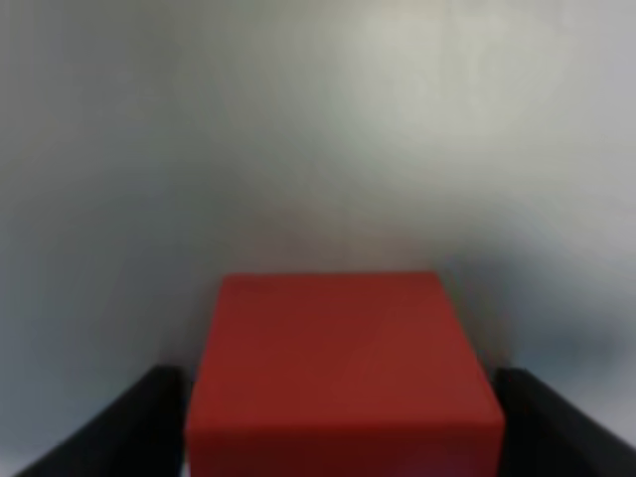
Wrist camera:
**What depth does the camera see the point at x=525, y=442 at? No need to be exact. Don't use digits.**
nine centimetres

**Estimate, in the real 3D scene, the distance from the point at x=577, y=279 to the point at x=302, y=349. No need to be exact. Don't use digits.**
five centimetres

**What depth does the camera see the point at x=413, y=218 at? No need to be exact. Don't use digits.**
ten centimetres

**From the camera, how far is the point at x=213, y=79? No need to be exact. Don't use digits.**
nine centimetres

**how far away is the point at x=380, y=274 from the point at x=151, y=33
No need to be exact. Don't use digits.**
five centimetres

**Tell me how far it is between the point at x=213, y=79 and the point at x=413, y=218. No need to be exact. Don't use digits.**
four centimetres

**Give me the range from the camera to the point at x=577, y=279. No need to be exact. Don't use digits.**
ten centimetres

